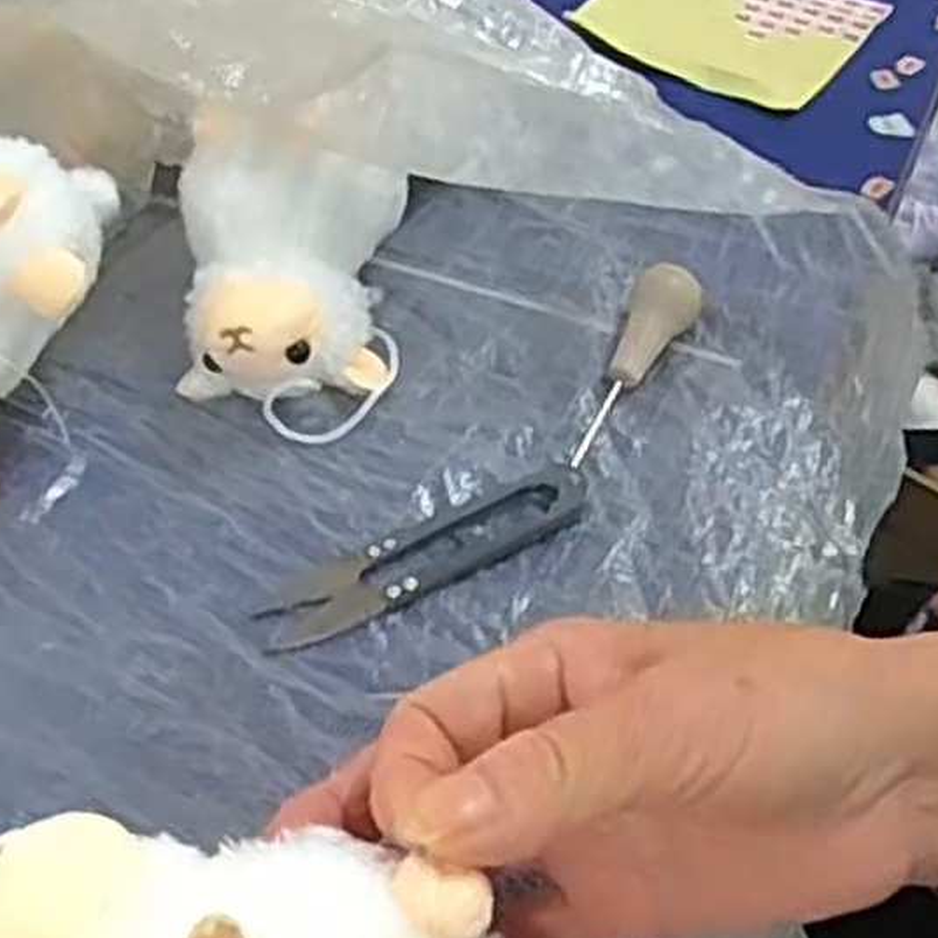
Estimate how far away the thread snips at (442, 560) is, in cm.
39.0
